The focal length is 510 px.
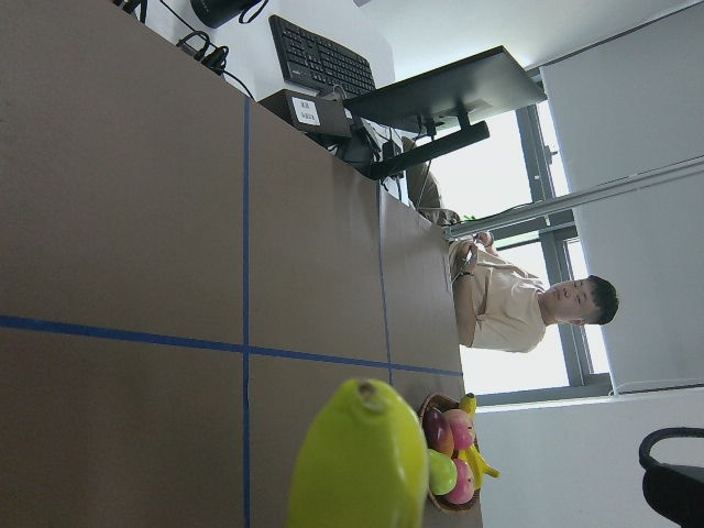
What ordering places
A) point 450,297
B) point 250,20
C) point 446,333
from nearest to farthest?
point 250,20, point 446,333, point 450,297

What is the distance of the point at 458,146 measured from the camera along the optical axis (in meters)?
1.175

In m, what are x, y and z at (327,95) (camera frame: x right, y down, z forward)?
(-0.057, -0.395, 1.179)

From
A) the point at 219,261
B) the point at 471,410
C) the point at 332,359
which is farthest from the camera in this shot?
the point at 471,410

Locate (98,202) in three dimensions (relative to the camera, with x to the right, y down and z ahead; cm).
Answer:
(-26.8, -6.7, 54.0)

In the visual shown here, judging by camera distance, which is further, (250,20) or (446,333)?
(446,333)

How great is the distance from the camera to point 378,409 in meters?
0.119

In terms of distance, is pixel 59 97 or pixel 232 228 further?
pixel 232 228

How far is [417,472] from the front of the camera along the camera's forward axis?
4.70 inches

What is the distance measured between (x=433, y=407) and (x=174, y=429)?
0.611 metres

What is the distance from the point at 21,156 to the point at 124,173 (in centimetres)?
11.0

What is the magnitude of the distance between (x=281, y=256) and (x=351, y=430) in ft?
2.219

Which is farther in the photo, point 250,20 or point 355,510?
point 250,20

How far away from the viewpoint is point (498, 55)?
919 millimetres

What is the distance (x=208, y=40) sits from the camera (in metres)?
0.826

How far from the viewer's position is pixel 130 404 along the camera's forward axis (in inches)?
20.58

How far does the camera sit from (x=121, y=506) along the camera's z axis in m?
0.491

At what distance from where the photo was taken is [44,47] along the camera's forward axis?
0.524 m

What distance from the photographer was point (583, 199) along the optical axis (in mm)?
1246

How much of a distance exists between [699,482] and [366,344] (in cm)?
74.1

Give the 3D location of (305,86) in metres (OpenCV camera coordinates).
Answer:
(-0.106, -0.408, 1.159)

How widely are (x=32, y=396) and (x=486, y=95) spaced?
3.276 feet

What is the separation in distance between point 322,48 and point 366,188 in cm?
41.6
